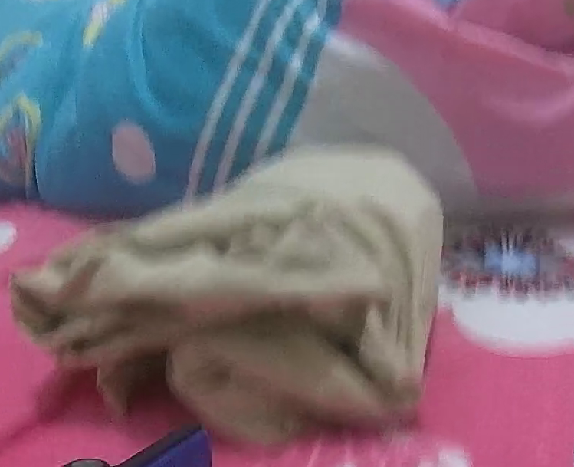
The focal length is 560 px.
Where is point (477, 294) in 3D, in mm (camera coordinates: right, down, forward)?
(141, 45, 407)

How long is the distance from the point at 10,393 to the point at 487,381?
0.306 metres

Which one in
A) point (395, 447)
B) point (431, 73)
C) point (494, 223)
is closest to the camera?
point (395, 447)

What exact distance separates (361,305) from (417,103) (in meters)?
0.243

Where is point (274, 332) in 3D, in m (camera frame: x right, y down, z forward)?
(-0.006, 0.048, 0.276)

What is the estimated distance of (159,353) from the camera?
1.055 ft

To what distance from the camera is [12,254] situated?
0.575m

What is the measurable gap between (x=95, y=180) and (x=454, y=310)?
0.415m

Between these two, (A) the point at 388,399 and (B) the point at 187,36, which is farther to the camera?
(B) the point at 187,36

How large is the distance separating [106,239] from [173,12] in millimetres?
319

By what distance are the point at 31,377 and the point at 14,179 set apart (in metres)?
0.435

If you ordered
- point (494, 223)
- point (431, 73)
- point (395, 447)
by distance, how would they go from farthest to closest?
point (494, 223)
point (431, 73)
point (395, 447)

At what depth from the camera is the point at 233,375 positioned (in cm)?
28.3

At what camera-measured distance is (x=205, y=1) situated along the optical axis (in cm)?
50.8

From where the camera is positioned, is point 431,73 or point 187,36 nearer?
point 431,73

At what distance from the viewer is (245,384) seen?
0.281 metres

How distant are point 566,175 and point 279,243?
314mm

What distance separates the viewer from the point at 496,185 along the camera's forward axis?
47.8cm

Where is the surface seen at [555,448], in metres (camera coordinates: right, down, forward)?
(0.131, 0.106, 0.245)

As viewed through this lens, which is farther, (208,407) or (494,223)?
(494,223)

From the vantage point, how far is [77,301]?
28.6 cm

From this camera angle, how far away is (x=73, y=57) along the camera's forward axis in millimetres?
669

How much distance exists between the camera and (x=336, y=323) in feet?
0.906
